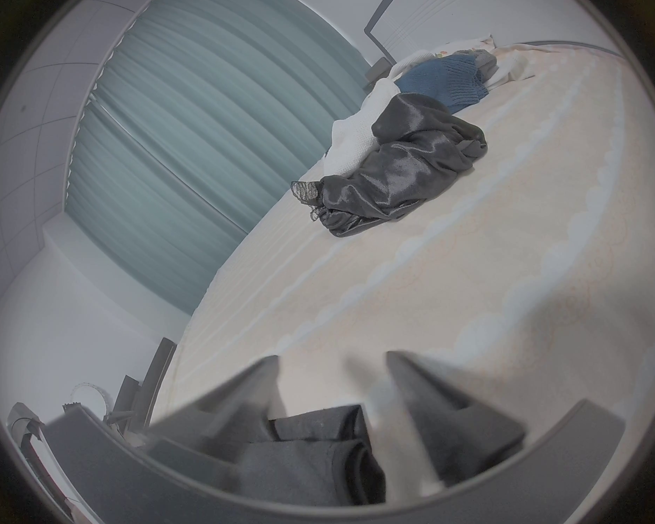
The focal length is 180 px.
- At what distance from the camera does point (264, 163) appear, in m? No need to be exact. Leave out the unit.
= 1.28
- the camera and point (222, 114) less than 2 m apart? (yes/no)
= Yes
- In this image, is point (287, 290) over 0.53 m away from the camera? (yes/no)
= No
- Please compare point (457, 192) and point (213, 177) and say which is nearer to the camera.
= point (457, 192)
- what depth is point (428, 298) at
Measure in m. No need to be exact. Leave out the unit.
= 0.10
